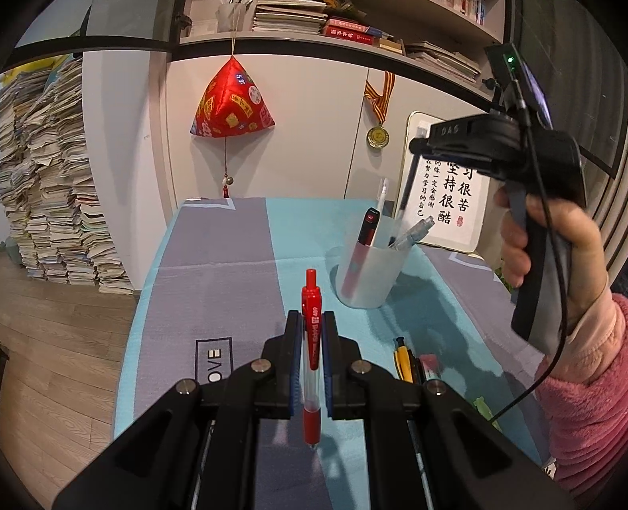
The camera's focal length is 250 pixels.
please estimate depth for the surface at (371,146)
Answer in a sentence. In camera coordinates, the surface at (371,146) has a depth of 62.8 centimeters.
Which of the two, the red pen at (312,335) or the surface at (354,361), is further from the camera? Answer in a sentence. Comparing the red pen at (312,335) with the surface at (354,361), the object at greater depth is the red pen at (312,335).
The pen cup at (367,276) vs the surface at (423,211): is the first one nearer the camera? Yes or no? Yes.
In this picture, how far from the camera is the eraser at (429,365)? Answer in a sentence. The distance between the lens and the eraser at (429,365) is 22.2 centimeters.
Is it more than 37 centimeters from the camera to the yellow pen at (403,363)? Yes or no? No.
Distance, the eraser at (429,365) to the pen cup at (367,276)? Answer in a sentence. As the crow flies, the eraser at (429,365) to the pen cup at (367,276) is 12.2 centimeters.
